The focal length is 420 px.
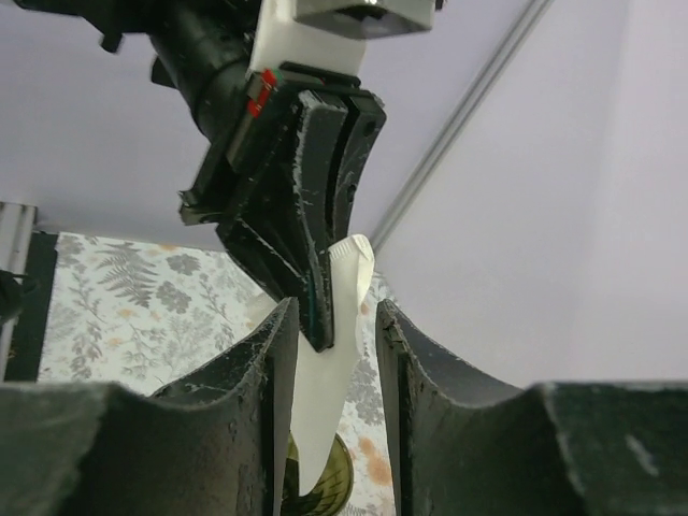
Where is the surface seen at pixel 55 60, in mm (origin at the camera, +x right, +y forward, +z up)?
(-405, 588, 280)

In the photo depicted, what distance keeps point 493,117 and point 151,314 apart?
740 millimetres

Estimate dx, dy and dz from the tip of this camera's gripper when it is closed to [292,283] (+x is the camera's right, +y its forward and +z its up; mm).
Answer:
(-23, 67, 5)

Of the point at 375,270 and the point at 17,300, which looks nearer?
the point at 17,300

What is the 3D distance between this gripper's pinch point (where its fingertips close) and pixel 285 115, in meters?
0.084

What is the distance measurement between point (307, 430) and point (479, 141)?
785 millimetres

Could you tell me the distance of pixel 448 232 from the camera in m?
0.916

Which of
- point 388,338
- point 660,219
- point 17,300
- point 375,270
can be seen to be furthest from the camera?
point 375,270

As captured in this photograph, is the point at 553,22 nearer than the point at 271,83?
No

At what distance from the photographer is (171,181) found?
784 mm

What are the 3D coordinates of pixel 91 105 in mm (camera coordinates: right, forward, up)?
(-388, 646, 238)

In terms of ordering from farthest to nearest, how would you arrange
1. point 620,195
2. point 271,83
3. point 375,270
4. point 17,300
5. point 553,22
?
1. point 375,270
2. point 553,22
3. point 620,195
4. point 17,300
5. point 271,83

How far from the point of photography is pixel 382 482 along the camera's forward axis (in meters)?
0.652

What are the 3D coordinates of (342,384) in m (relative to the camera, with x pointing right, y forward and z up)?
(0.000, 0.213, -0.063)

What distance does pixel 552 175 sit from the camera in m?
0.734

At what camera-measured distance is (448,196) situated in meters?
0.926

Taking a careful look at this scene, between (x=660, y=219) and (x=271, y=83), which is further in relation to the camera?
(x=660, y=219)

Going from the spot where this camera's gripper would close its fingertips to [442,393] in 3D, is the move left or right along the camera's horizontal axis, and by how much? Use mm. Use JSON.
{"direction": "right", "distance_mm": 18}

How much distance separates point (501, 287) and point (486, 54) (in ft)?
1.506

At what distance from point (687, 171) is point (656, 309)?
7.67 inches

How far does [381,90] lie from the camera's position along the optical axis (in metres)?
0.804

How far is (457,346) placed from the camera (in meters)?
0.843

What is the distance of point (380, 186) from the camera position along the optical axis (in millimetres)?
978

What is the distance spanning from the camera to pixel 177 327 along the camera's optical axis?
686 mm

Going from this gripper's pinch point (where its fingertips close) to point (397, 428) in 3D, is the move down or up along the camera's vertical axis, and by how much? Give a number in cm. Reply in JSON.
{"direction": "down", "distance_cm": 2.0}

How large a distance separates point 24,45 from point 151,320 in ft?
1.378

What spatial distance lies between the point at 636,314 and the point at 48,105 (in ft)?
3.032
